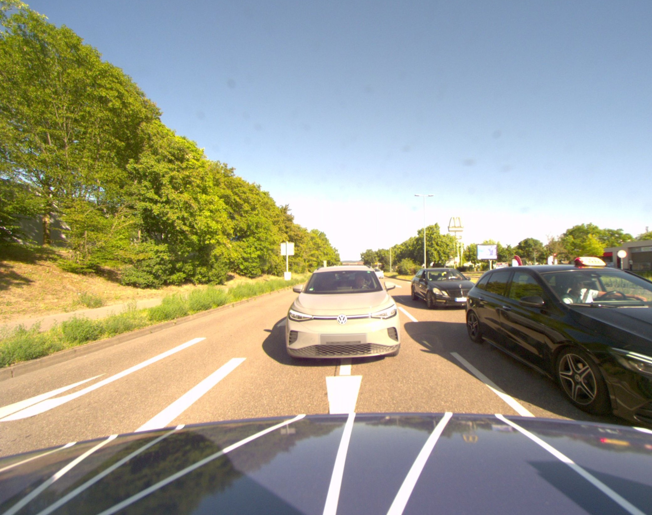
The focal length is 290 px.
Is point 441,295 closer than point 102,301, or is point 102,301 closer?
point 441,295

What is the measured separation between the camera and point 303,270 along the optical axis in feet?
196

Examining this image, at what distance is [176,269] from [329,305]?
1542 centimetres

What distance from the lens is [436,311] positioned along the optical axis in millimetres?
10062

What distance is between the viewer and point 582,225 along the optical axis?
58.3m

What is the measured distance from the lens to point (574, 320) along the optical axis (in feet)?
9.48

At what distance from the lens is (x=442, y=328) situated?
24.0ft

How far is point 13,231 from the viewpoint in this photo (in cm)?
1173

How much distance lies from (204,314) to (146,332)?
287cm

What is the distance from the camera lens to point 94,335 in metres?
6.64

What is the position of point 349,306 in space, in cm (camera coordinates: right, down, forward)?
(42, 82, 473)

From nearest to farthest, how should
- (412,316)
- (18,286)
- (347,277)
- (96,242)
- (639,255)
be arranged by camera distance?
(347,277), (412,316), (18,286), (96,242), (639,255)

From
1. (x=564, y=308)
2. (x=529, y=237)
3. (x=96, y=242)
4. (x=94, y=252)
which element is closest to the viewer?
(x=564, y=308)

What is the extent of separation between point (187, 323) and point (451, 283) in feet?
30.3

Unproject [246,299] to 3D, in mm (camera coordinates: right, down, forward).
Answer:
(-3996, 2185, 15214)

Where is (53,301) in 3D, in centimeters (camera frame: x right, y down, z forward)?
(-968, 162, 1121)

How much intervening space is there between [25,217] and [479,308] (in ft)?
51.8

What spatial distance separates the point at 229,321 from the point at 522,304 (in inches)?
344

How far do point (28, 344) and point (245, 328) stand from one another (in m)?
4.33

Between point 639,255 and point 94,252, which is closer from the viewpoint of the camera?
point 94,252

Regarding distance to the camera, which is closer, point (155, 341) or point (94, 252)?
point (155, 341)

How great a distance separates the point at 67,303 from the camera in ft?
37.3

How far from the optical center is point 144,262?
52.0ft
